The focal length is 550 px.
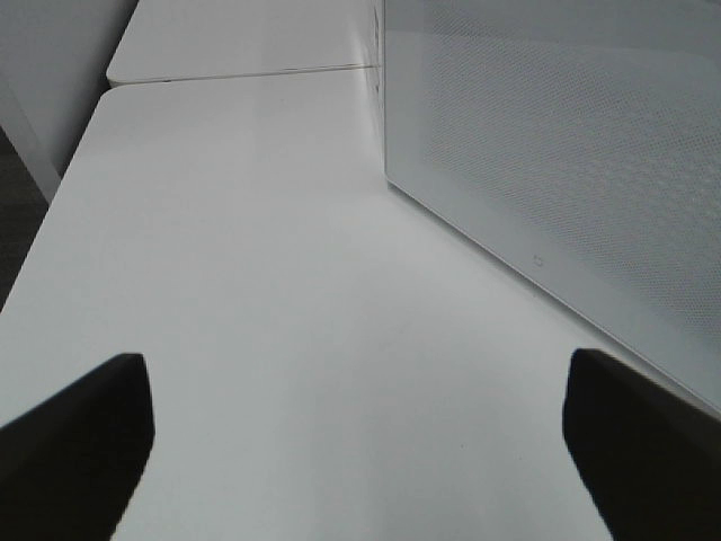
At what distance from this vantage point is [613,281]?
365 millimetres

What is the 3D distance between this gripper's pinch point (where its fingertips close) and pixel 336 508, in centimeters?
24.7

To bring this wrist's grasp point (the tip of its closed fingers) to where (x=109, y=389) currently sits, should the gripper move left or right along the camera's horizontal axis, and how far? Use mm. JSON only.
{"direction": "left", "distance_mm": 45}

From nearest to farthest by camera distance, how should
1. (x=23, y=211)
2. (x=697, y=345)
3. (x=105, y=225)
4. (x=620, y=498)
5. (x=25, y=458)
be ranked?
1. (x=25, y=458)
2. (x=620, y=498)
3. (x=697, y=345)
4. (x=105, y=225)
5. (x=23, y=211)

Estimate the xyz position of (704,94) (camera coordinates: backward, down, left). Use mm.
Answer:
(-260, -70, -160)

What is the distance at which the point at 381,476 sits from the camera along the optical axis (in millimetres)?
345

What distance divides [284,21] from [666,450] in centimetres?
78.1

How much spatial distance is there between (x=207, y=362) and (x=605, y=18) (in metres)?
0.332

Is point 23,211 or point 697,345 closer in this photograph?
point 697,345

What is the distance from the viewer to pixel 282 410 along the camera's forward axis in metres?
0.379

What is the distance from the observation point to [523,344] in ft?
1.324

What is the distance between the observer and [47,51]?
59.3cm

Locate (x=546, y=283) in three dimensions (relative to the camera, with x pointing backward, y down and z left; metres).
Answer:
(-0.419, 0.028, -0.142)

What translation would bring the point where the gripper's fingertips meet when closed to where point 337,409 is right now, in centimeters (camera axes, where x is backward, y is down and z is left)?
(-25.6, 7.9, 1.4)

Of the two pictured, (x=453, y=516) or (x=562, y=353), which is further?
(x=562, y=353)

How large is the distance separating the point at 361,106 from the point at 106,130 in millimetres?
283

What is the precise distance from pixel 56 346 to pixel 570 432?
0.414 m

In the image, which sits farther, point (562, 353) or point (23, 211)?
point (23, 211)

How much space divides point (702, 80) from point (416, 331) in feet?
0.788

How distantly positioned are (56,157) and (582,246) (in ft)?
1.745

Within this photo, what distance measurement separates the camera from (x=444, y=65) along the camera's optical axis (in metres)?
0.378

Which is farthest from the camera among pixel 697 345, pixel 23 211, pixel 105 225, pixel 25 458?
pixel 23 211

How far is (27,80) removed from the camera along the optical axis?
1.817 feet

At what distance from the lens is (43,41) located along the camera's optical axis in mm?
587

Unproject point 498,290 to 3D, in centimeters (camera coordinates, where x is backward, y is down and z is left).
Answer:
(-43.8, 3.5, -11.0)

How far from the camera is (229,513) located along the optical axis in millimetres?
336

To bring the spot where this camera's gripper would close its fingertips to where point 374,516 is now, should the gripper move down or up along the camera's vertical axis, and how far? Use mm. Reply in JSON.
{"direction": "down", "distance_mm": 127}
